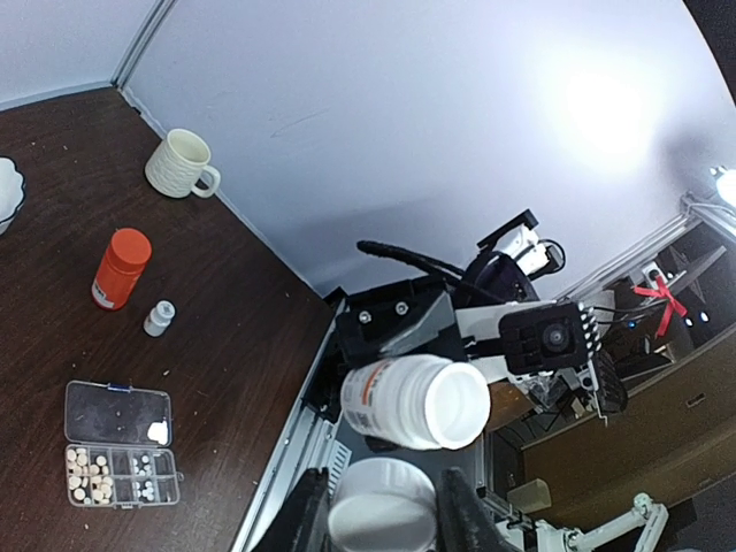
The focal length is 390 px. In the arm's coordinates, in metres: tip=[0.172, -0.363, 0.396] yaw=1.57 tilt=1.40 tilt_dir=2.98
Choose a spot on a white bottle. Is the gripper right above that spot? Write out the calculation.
White bottle: pixel (162, 313)
Going straight down, the gripper lands at: (383, 488)
Gap right in the picture ≈ -0.064 m
Gap up in the picture ≈ 0.281 m
Picture right, in the arm's axes = (cos(yaw), sin(yaw)) = (cos(1.57), sin(1.57)) = (0.001, 1.000)
Picture up, in the arm's axes = (-sin(yaw), cos(yaw)) = (-1.000, 0.001)
Move = gap right × picture right + gap up × picture up = -0.064 × (0.001, 1.000) + 0.281 × (-1.000, 0.001) = (-0.281, -0.064) m
New position = tip + move = (0.172, -0.363) + (-0.281, -0.064) = (-0.109, -0.427) m
Distance to move = √((-0.281)² + (-0.064)²) = 0.288 m
Lined up (within 0.02 m)? 0.288 ≥ 0.02, so no
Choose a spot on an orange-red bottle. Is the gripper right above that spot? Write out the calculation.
Orange-red bottle: pixel (129, 252)
Going straight down, the gripper lands at: (383, 488)
Gap right in the picture ≈ -0.137 m
Gap up in the picture ≈ 0.276 m
Picture right, in the arm's axes = (cos(yaw), sin(yaw)) = (cos(1.57), sin(1.57)) = (0.001, 1.000)
Picture up, in the arm's axes = (-sin(yaw), cos(yaw)) = (-1.000, 0.001)
Move = gap right × picture right + gap up × picture up = -0.137 × (0.001, 1.000) + 0.276 × (-1.000, 0.001) = (-0.276, -0.137) m
New position = tip + move = (0.172, -0.363) + (-0.276, -0.137) = (-0.104, -0.500) m
Distance to move = √((-0.276)² + (-0.137)²) = 0.308 m
Lined up (within 0.02 m)? 0.308 ≥ 0.02, so no
